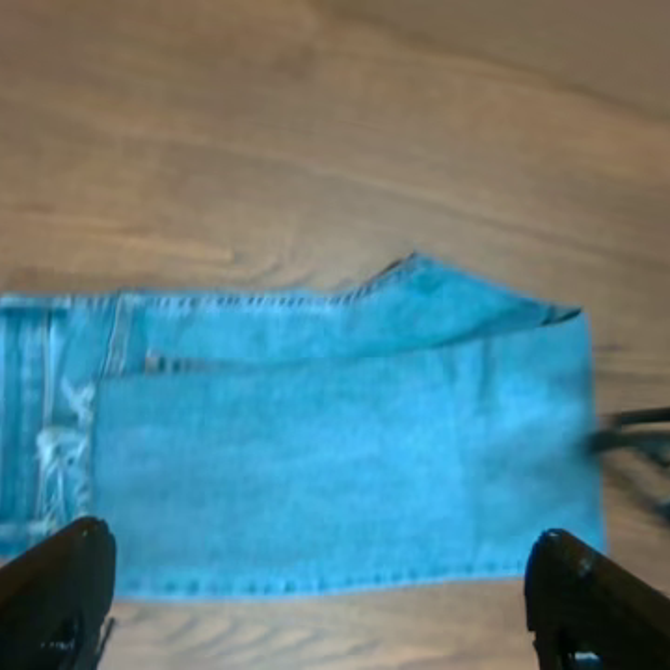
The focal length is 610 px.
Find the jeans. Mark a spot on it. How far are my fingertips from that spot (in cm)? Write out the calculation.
Where the fingertips would meet: at (319, 550), depth ≈ 9.5 cm
Jeans: at (317, 443), depth ≈ 47.9 cm
Ahead = object depth - fingertip depth = 47.9 - 9.5 = 38.4 cm
Right of the fingertips ≈ -0.6 cm
Down from the fingertips ≈ 5.1 cm
Distance = √(ahead² + right² + down²) = √(38.4² + (-0.6)² + 5.1²) = 38.7 cm
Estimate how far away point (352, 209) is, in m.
0.535
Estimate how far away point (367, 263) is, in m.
0.530
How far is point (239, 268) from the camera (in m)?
0.505
